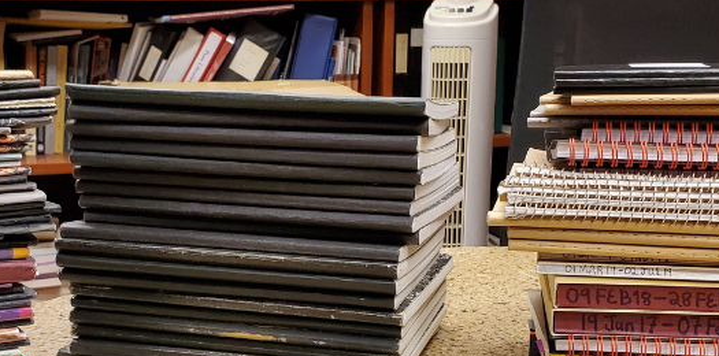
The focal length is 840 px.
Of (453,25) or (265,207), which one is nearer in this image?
(265,207)

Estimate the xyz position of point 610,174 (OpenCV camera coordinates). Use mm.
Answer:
(186, -2, 635)

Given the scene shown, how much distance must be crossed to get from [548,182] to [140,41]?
2.08 m

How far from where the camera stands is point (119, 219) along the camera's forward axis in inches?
29.2

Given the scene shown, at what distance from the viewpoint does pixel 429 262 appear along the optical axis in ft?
2.62

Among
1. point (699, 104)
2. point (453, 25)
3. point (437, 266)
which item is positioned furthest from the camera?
point (453, 25)

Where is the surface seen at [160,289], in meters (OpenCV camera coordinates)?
(-0.17, 0.10, 0.73)

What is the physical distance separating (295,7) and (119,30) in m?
0.54

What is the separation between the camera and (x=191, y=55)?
2.50 meters

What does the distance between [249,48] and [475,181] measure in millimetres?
780

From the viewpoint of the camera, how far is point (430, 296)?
79 cm

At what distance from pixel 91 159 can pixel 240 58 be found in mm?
1855

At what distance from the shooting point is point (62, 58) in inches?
97.3

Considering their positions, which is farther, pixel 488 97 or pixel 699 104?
pixel 488 97

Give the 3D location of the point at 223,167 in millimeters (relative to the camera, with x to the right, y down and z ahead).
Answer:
(-113, -8, 699)

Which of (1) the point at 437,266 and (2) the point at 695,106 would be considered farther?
(1) the point at 437,266

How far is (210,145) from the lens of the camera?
708mm

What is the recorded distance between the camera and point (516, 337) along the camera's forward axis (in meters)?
0.86

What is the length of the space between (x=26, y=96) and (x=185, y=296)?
0.21 m

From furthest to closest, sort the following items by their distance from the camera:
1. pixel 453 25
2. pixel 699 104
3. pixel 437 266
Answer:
pixel 453 25, pixel 437 266, pixel 699 104

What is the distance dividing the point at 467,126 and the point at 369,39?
0.45m

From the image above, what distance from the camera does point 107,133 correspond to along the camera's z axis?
0.72 metres

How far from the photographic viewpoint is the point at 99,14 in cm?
245
